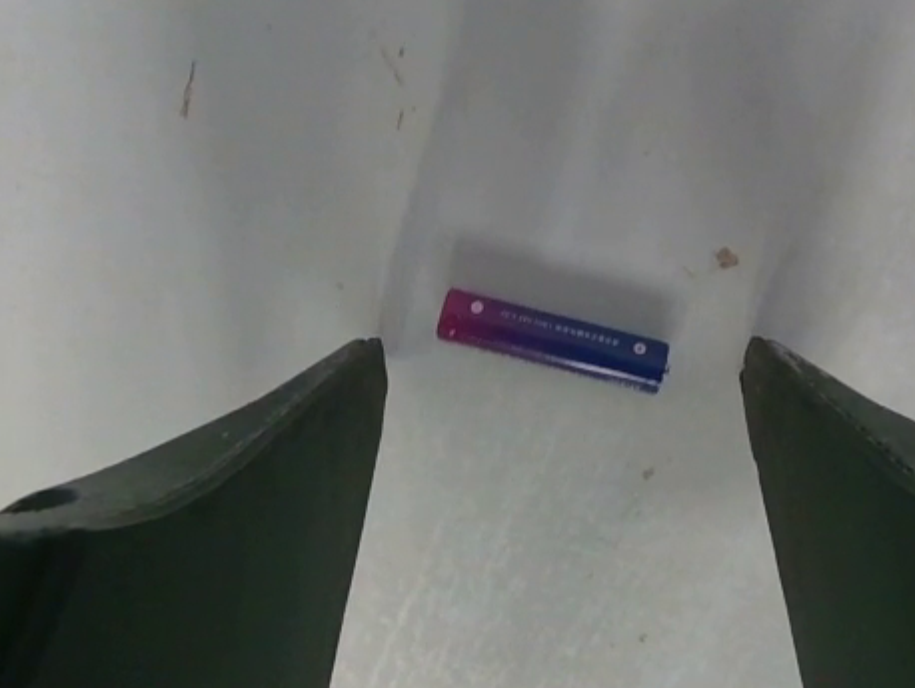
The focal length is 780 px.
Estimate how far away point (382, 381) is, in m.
0.15
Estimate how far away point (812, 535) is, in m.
0.11
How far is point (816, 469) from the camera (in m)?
0.11
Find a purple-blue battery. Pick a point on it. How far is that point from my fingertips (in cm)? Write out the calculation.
Where the fingertips would meet: at (561, 359), depth: about 14.9 cm
Purple-blue battery: at (490, 325), depth: about 14.8 cm
Ahead = object depth - fingertip depth = 14.8 - 14.9 = -0.1 cm
Right of the fingertips: about -1.3 cm
Down from the fingertips: about -0.7 cm
Straight-line distance = sqrt(ahead^2 + right^2 + down^2) = sqrt((-0.1)^2 + (-1.3)^2 + (-0.7)^2) = 1.5 cm
